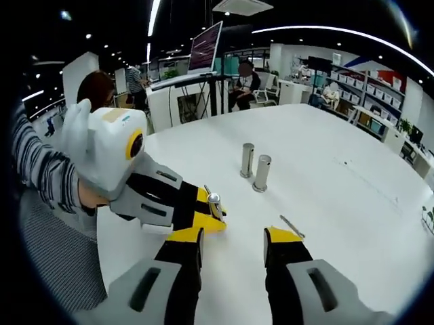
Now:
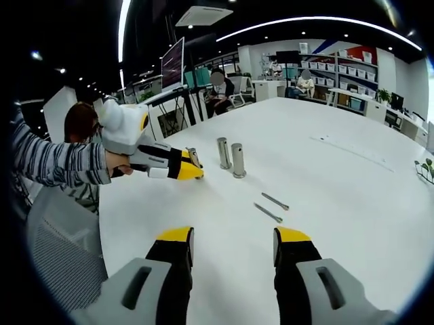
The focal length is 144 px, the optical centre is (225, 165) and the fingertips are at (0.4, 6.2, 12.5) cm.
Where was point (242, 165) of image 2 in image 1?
[265, 179]
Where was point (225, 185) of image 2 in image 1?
[242, 196]
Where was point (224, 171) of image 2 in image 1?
[242, 179]
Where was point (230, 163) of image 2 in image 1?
[251, 172]
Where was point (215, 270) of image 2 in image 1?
[220, 278]
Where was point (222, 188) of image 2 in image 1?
[239, 199]
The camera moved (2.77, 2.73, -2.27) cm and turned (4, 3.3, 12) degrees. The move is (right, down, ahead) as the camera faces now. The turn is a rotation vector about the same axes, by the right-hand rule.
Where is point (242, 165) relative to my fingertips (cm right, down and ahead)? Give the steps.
In image 1: (265, 179)
Lens distortion: small
Without the rotation = (265, 179) rotated by (-4, -3.3, -12) degrees = (260, 181)
Disparity in x = 260 - 242 = 18 px
Pixels from centre = 260 - 225 = 35 px
Depth = (focal length · move right - pixels from centre · move ahead) / disparity = (144 · 2.77 - 35 · (-2.27)) / 18 = (398.88 - (-79.45)) / 18 = 478.33 / 18 = 26.6 cm
Right of the camera = (x - centre x) · depth / focal length = (242 - 225) · 26.6 / 144 = 3.1 cm
Down from the camera = (y - centre y) · depth / focal length = (165 - 165) · 26.6 / 144 = 0.0 cm
Offset = (right, down, depth) - fingertips = (3.1, 0.0, 26.6) - (0.4, 6.2, 12.5) = (2.7, -6.2, 14.1) cm
Would the fingertips close on that exact spot? no
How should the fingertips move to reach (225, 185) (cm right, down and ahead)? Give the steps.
In image 1: (242, 196)
Lens distortion: small
Without the rotation = (242, 196) rotated by (-4, -3.3, -12) degrees = (241, 203)
Disparity in y = 203 - 185 = 18 px
Pixels from centre = 203 - 165 = 38 px
Depth = (focal length · move down - pixels from centre · move ahead) / disparity = (144 · 2.73 - 38 · (-2.27)) / 18 = (393.12 - (-86.26)) / 18 = 479.38 / 18 = 26.6 cm
Right of the camera = (x - centre x) · depth / focal length = (225 - 225) · 26.6 / 144 = 0.0 cm
Down from the camera = (y - centre y) · depth / focal length = (185 - 165) · 26.6 / 144 = 3.7 cm
Offset = (right, down, depth) - fingertips = (0.0, 3.7, 26.6) - (0.4, 6.2, 12.5) = (-0.4, -2.5, 14.1) cm
Would the fingertips close on that exact spot? no
